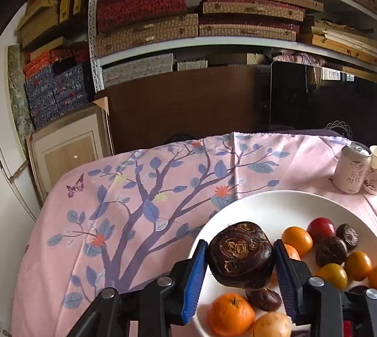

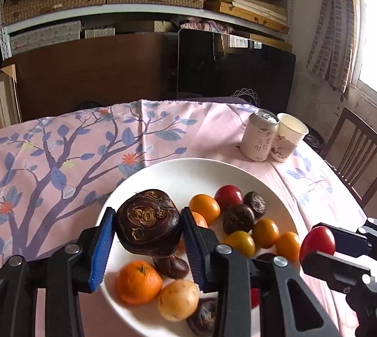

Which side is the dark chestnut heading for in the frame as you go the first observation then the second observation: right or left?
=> left
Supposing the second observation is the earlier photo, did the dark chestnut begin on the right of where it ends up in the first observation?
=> no
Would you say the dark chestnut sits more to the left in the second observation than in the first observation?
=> yes
